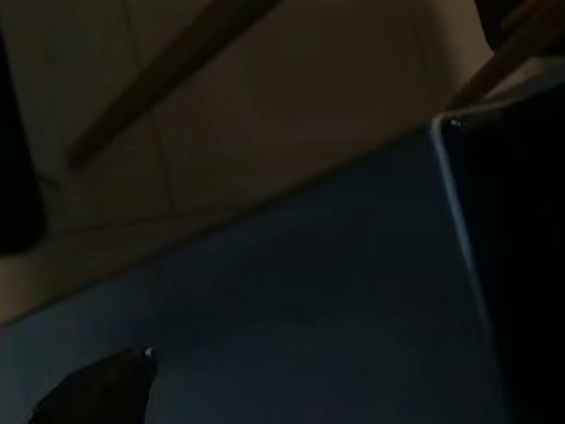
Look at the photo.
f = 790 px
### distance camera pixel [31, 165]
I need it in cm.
90.6 cm

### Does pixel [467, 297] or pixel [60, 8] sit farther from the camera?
Pixel [60, 8]

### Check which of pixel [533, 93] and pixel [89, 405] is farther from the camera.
Pixel [533, 93]

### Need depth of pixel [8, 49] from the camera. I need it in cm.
91.7 cm

